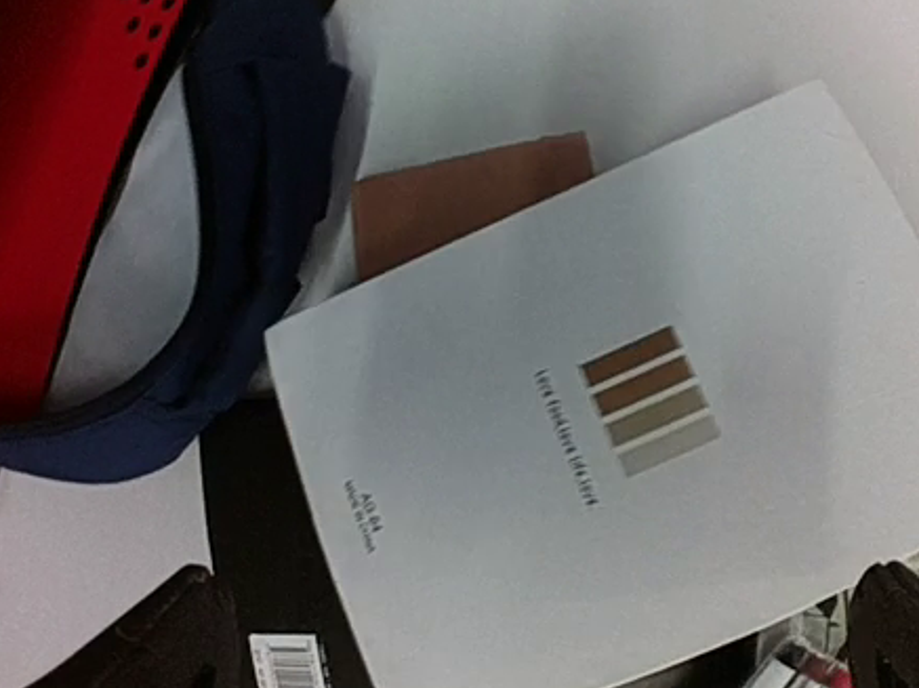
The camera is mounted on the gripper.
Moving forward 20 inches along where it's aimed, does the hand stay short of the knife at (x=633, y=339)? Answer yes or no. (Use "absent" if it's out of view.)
absent
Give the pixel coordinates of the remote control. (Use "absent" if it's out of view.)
absent
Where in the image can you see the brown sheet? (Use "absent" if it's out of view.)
(x=467, y=194)
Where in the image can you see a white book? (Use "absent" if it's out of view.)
(x=634, y=417)
